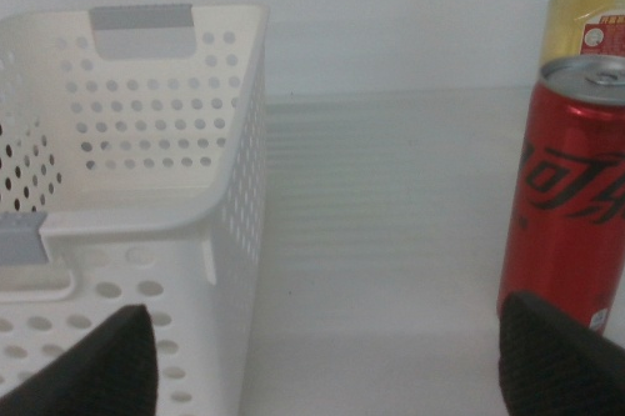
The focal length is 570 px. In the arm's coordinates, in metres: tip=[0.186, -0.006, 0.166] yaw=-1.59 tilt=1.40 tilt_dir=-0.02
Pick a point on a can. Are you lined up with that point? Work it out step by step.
Can: at (603, 101)
Where the gripper would land if it went straight down: below the image
Error right in the image ≈ 0.111 m
Error up in the image ≈ 0.123 m
Image right, in the arm's axes = (cos(yaw), sin(yaw)) = (cos(-1.59), sin(-1.59)) = (-0.019, -1.000)
Image up, in the arm's axes = (-sin(yaw), cos(yaw)) = (1.000, -0.019)
Move = error right × image right + error up × image up = 0.111 × (-0.019, -1.000) + 0.123 × (1.000, -0.019) = (0.121, -0.113) m
Target = tip + move = (0.186, -0.006) + (0.121, -0.113) = (0.307, -0.119) m
Distance to move = √(0.121² + (-0.113)²) = 0.166 m
Lined up (within 0.02 m)? 0.166 ≥ 0.02, so no
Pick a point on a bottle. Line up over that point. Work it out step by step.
Bottle: at (596, 18)
Where the gripper would land if it went straight down: below the image
Error right in the image ≈ 0.204 m
Error up in the image ≈ 0.333 m
Image right, in the arm's axes = (cos(yaw), sin(yaw)) = (cos(-1.59), sin(-1.59)) = (-0.019, -1.000)
Image up, in the arm's axes = (-sin(yaw), cos(yaw)) = (1.000, -0.019)
Move = error right × image right + error up × image up = 0.204 × (-0.019, -1.000) + 0.333 × (1.000, -0.019) = (0.329, -0.210) m
Target = tip + move = (0.186, -0.006) + (0.329, -0.210) = (0.515, -0.216) m
Distance to move = √(0.329² + (-0.210)²) = 0.390 m
Lined up to begin with (within 0.02 m)? 0.390 ≥ 0.02, so no
